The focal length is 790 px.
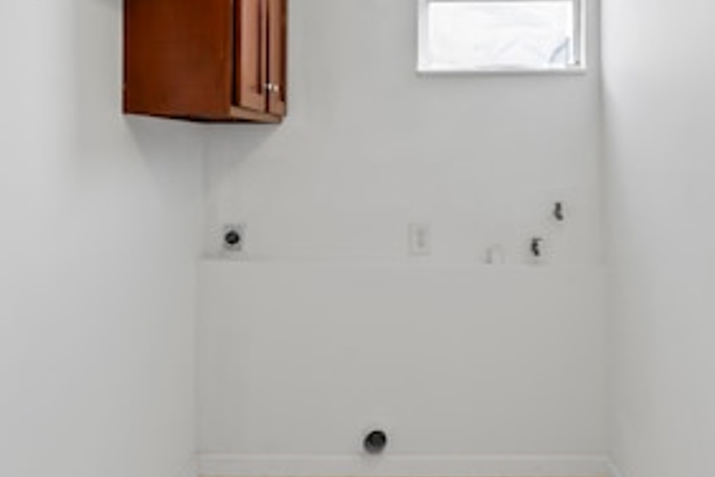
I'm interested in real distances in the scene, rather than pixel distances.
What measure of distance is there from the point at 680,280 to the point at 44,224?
1.72 metres

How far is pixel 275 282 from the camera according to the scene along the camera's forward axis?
325 centimetres

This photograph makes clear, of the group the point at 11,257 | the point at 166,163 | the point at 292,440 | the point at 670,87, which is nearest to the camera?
the point at 11,257

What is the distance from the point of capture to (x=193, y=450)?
331 cm

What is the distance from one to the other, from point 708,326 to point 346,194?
158cm

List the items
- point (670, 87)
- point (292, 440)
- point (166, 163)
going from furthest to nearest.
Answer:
point (292, 440)
point (166, 163)
point (670, 87)

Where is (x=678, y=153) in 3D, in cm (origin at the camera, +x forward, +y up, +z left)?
(224, 25, -94)

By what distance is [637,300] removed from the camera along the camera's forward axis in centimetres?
274

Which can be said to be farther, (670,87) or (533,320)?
(533,320)

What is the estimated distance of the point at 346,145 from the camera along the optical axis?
10.6ft

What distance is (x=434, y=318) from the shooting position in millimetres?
3240

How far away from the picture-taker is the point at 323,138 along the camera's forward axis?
10.6 feet

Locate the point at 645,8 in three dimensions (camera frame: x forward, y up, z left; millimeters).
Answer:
(2478, 756, -950)

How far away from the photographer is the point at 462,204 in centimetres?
322

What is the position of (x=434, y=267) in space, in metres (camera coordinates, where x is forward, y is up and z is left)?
(3.23, -0.11, -0.32)

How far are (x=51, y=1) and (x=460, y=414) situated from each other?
7.23 feet

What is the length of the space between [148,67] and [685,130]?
156 centimetres

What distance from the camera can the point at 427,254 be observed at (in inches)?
128

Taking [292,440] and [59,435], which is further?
[292,440]

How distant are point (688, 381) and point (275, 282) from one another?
1634 mm

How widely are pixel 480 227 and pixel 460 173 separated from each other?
0.23 meters

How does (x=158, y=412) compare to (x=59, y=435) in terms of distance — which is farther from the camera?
(x=158, y=412)

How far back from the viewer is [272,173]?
3.25 metres
